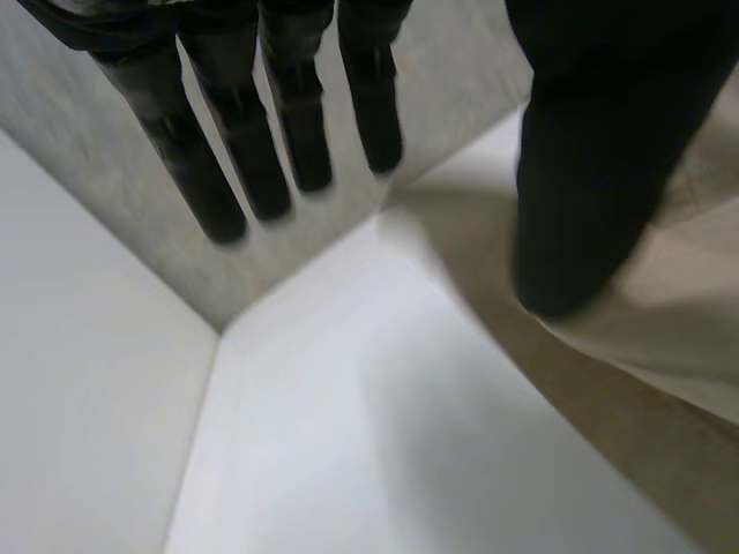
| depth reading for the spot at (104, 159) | 59 centimeters. |
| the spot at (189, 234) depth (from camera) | 65 centimeters. |
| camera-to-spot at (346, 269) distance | 60 centimeters. |
